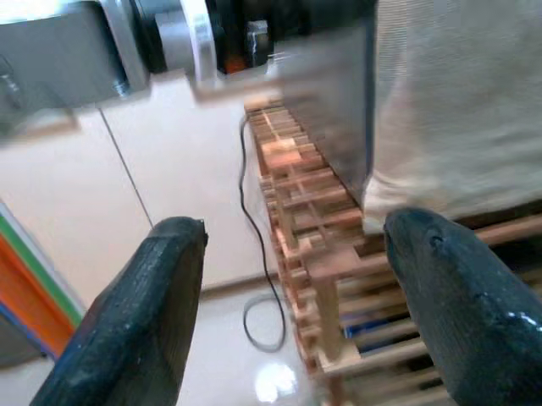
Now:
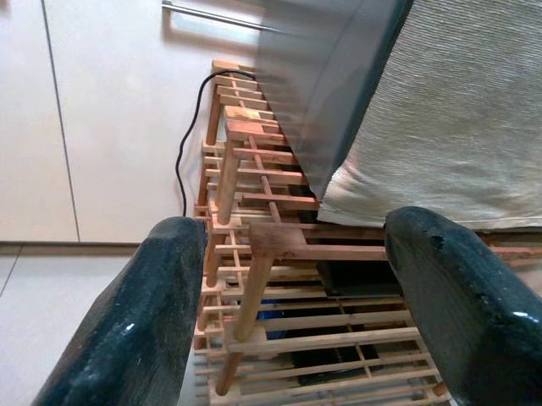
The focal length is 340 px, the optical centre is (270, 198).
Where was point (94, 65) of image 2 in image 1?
[150, 144]
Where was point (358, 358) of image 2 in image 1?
hidden
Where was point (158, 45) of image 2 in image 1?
[195, 108]
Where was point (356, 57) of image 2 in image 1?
[351, 73]
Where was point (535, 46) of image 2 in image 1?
out of view
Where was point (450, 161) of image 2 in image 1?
[486, 138]
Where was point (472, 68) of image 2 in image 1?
[465, 45]
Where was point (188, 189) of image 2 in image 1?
[260, 223]
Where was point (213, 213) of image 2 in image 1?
[282, 243]
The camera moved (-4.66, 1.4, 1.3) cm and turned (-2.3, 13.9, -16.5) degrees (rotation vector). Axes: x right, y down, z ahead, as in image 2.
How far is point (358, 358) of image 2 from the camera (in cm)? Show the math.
Match in image 1: hidden, so can't triangulate
Depth by eye ≈ 74.7 cm
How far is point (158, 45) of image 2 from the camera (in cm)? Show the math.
Match in image 1: (195, 108)
Lens distortion: small
Without the rotation = (195, 108) rotated by (2.3, -13.9, 16.5) degrees = (136, 54)
Shift in x = 136 - 158 = -22 px
Pixels from centre = 136 - 270 = -134 px
Depth = (focal length * move right - pixels from centre * move ahead) / shift = (340 * (-4.66) - (-134) * 1.3) / (-22) = (-1584.4 - (-174.2)) / (-22) = -1410.2 / (-22) = 64.1 cm
